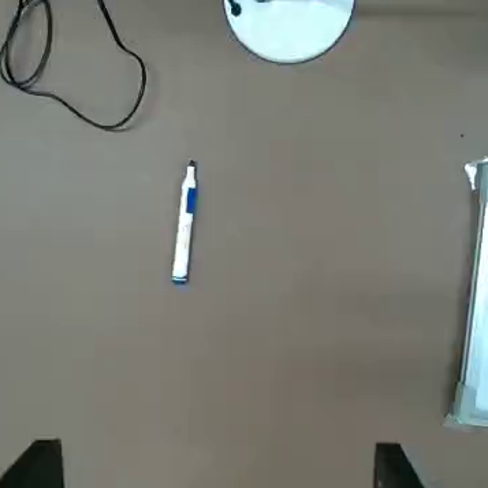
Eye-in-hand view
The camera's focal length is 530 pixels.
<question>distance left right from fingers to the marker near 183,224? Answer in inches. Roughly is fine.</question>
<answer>It comes to 3 inches left.</answer>
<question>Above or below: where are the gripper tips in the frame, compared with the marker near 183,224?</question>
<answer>In the frame, the gripper tips are below the marker near 183,224.</answer>
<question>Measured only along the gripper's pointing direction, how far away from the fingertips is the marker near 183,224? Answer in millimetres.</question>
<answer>Roughly 440 millimetres ahead of the tips.</answer>
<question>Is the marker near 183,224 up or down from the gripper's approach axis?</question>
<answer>It's up.</answer>
